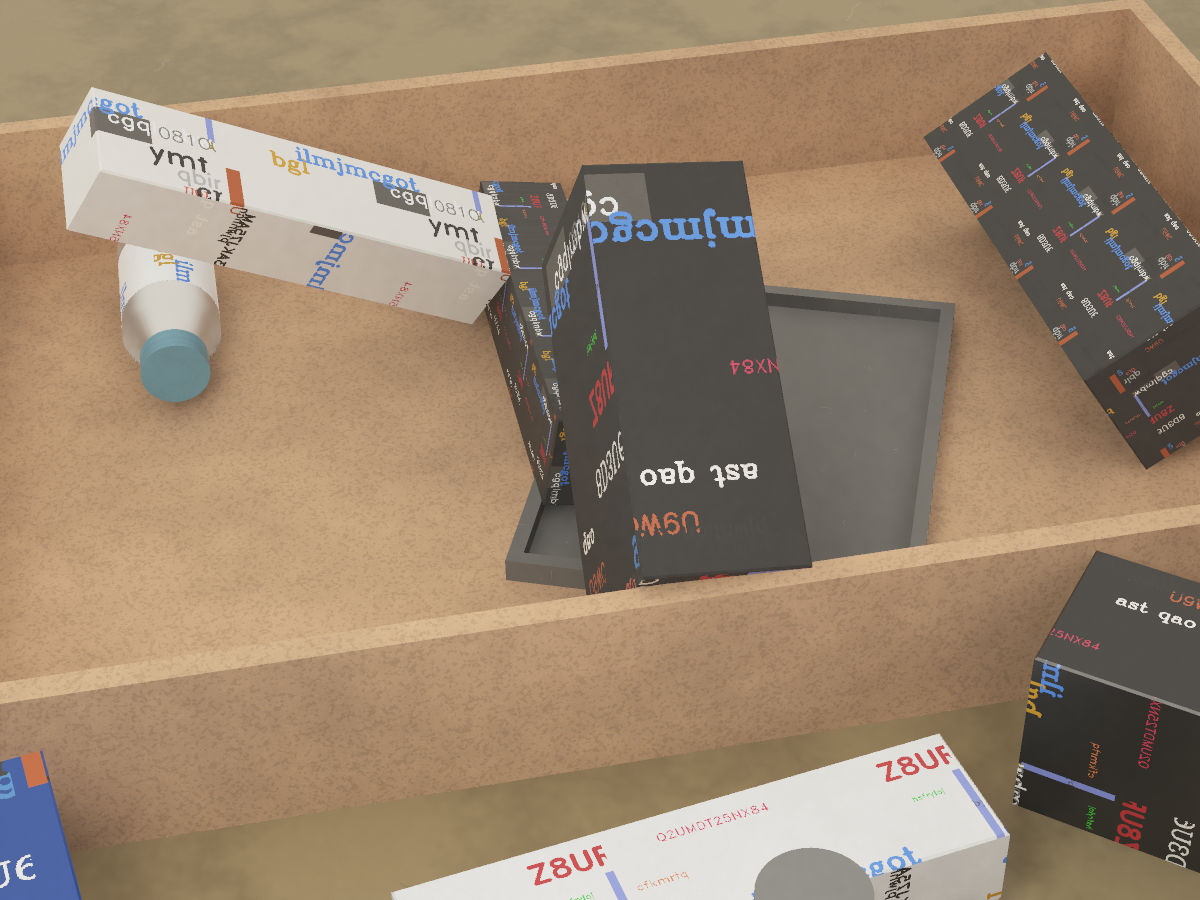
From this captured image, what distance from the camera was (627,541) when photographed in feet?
2.510

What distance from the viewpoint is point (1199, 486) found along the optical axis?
2.985 feet

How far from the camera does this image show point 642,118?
108.2cm

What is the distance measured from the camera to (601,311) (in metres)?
0.783

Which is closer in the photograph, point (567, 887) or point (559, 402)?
point (567, 887)

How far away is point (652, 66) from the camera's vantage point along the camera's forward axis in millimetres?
1065

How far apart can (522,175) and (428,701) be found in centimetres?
40.4

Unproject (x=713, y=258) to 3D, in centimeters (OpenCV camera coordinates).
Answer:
(4.2, -7.0, 79.6)

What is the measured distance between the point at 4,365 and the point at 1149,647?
0.538 meters

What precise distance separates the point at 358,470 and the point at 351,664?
0.664 ft

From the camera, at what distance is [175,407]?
964mm

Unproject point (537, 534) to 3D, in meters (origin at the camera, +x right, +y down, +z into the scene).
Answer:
(-0.026, 0.035, 0.886)

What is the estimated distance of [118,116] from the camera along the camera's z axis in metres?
0.873

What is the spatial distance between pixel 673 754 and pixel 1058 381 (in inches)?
11.34

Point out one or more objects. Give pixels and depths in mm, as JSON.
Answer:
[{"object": "box", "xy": [278, 208], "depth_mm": 892}]

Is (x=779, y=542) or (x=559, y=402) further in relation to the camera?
(x=559, y=402)

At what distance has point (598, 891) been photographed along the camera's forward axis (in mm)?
692

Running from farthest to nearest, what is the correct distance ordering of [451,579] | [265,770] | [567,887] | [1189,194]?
1. [1189,194]
2. [451,579]
3. [265,770]
4. [567,887]
